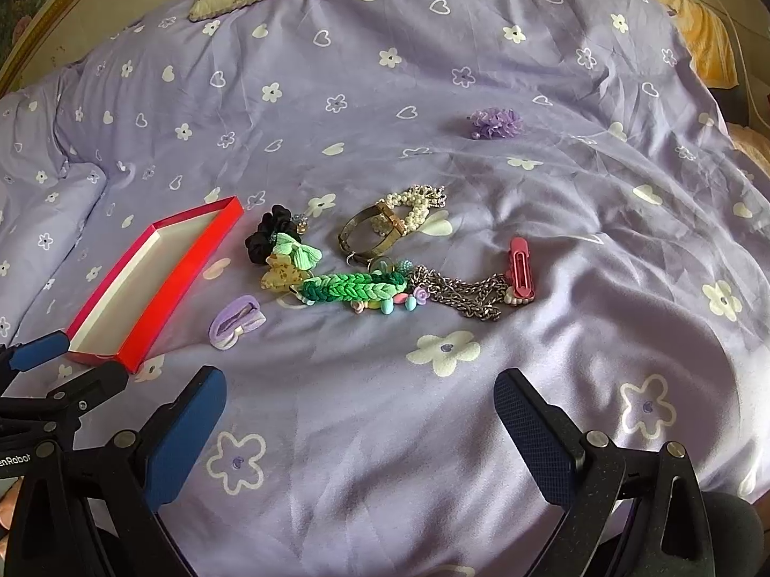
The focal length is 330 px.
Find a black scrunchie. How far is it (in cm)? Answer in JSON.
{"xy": [277, 220], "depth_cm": 35.1}
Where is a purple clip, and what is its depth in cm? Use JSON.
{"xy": [242, 317], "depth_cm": 25.5}
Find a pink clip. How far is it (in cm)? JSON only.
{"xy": [519, 275], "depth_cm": 21.7}
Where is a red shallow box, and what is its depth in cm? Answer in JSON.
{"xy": [129, 309], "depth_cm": 36.8}
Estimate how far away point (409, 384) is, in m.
0.175
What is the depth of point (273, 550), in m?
0.131
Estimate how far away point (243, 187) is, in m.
0.522
